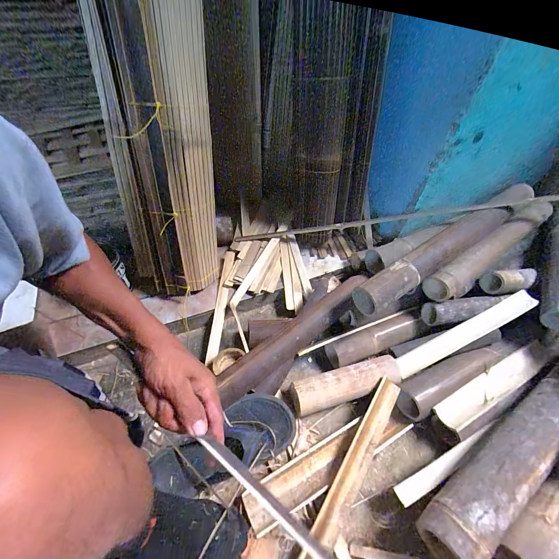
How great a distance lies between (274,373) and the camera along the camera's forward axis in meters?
0.589

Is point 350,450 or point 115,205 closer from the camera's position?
point 350,450

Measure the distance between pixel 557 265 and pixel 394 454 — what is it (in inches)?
23.87

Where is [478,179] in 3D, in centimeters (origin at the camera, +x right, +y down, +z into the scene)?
(52.4, -26.3, 71.6)

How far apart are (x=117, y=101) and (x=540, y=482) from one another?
0.935 metres

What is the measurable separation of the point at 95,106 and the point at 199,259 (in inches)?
14.95

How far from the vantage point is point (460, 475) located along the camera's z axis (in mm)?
449

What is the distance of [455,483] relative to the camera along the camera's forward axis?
439 millimetres

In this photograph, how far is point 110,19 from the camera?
1.256 feet

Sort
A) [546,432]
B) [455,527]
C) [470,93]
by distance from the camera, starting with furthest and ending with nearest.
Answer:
[470,93] → [546,432] → [455,527]

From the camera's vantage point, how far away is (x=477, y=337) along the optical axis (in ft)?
2.012

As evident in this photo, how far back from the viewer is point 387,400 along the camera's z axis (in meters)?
0.570

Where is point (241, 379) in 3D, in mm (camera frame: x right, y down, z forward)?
(-79, 208, 568)

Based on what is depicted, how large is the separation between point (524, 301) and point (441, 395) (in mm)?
302

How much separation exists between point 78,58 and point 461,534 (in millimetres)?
982

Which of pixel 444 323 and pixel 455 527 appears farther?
pixel 444 323

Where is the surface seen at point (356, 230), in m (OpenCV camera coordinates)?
(0.220, -0.139, 0.778)

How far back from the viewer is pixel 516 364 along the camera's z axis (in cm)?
61.4

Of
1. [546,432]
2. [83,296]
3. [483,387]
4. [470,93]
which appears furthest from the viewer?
[483,387]

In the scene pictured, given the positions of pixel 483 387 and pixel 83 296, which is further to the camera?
pixel 483 387

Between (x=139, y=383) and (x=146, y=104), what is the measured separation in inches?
16.09

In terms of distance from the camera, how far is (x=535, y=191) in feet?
2.414

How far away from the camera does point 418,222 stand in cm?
77.2
